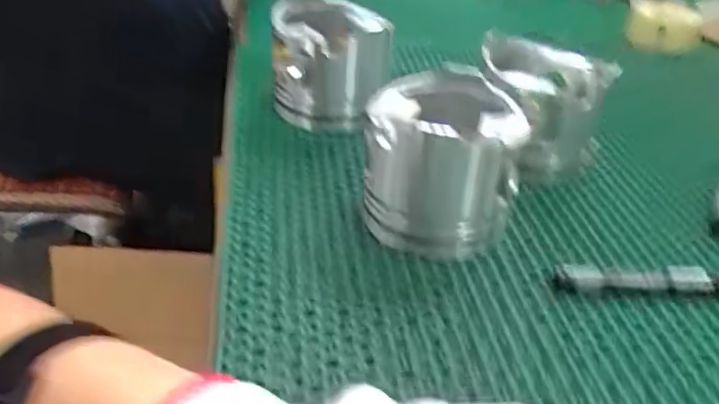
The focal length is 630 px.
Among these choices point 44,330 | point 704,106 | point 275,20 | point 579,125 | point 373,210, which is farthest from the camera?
point 704,106

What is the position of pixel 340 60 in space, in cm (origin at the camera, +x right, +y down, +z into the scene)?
(-1.5, -11.8, 52.6)

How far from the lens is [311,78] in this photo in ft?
1.806

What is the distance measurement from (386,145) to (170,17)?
59.0cm

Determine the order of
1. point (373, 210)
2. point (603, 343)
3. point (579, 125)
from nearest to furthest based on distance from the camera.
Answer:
point (603, 343) → point (373, 210) → point (579, 125)

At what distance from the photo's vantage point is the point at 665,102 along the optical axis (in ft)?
2.294

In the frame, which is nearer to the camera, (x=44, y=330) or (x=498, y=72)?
(x=44, y=330)

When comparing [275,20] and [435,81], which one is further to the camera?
[275,20]

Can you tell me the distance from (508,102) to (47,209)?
2.650 ft

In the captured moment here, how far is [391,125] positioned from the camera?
16.52 inches

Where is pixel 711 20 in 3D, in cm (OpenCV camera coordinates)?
(53.5, -27.6, 93.9)

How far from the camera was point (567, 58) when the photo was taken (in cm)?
54.6

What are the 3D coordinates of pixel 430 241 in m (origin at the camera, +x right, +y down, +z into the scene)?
(0.049, 0.027, 0.431)

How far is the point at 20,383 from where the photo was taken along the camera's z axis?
8.69 inches

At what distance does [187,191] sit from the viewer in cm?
117.5

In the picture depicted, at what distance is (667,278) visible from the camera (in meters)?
0.416

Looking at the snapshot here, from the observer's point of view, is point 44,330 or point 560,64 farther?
point 560,64

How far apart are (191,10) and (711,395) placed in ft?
2.515

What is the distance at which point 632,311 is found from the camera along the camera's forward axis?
0.402 m

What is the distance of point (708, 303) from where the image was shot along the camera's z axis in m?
0.410

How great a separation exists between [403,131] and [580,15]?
82.6 centimetres

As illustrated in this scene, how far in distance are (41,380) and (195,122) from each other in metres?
0.853

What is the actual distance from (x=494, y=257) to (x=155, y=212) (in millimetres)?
930
